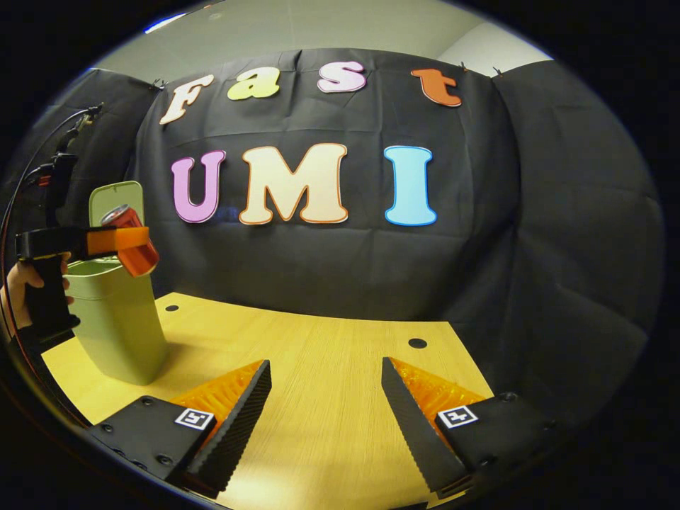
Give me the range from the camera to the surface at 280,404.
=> 31.5 cm, roughly.
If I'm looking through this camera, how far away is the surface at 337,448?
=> Somewhere near 22.1 cm.
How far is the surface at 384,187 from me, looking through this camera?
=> It's roughly 65.6 cm from the lens.
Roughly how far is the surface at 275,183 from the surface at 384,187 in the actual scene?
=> I'd say 33.0 cm.
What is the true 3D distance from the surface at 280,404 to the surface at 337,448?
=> Somewhere around 14.1 cm.
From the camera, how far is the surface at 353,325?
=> Close to 65.4 cm.
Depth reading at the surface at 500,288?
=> Looks like 67.5 cm.
